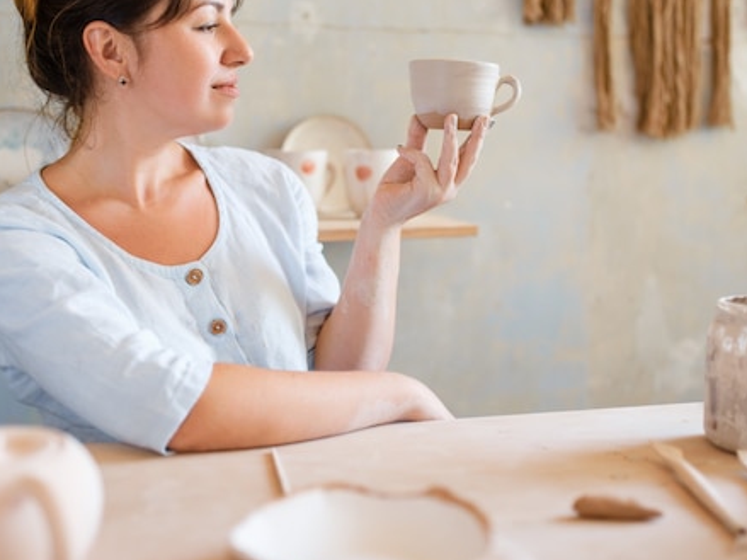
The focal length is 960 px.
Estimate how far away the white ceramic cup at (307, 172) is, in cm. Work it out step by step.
Edge pixels: (268, 149), (319, 205)
Physical span ~ 16.9 cm
Span in pixels = sqrt((319 - 268)**2 + (205 - 149)**2) = 76 px
Depth = focal length * physical span / span in pixels = 960 * 16.9 / 76 = 213.5 cm
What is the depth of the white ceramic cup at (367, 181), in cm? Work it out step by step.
Edge pixels: (396, 148), (355, 214)
Physical span ~ 17.3 cm
Span in pixels = sqrt((396 - 355)**2 + (214 - 148)**2) = 78 px
Depth = focal length * physical span / span in pixels = 960 * 17.3 / 78 = 212.9 cm
